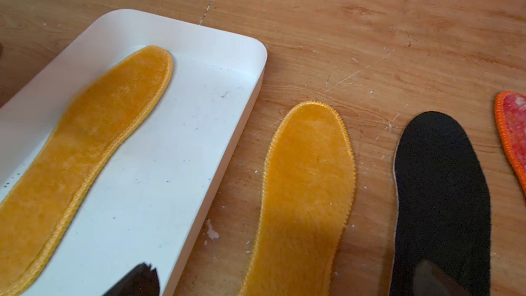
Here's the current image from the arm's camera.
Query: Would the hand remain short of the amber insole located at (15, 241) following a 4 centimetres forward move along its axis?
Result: yes
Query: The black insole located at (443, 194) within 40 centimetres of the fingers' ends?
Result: yes
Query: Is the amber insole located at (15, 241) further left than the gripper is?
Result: yes
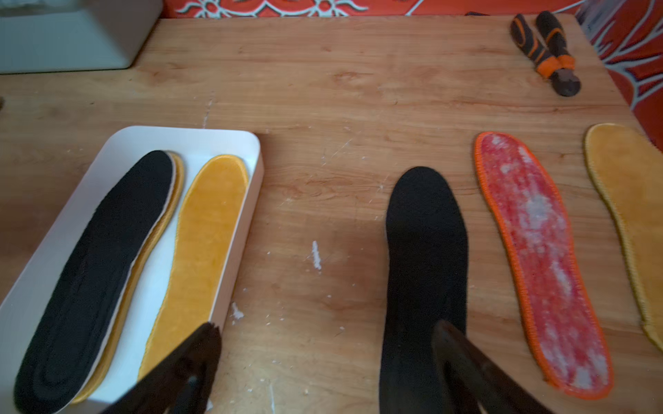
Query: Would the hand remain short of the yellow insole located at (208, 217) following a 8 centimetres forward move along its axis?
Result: yes
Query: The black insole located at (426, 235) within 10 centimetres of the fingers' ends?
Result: no
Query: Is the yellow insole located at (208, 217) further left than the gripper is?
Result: yes
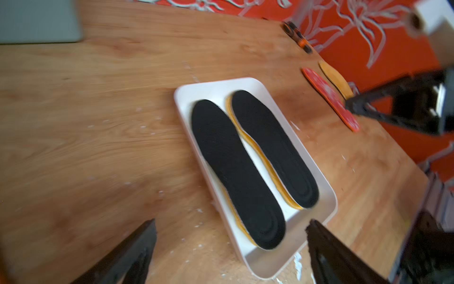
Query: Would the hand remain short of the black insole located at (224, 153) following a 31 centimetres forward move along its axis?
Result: no
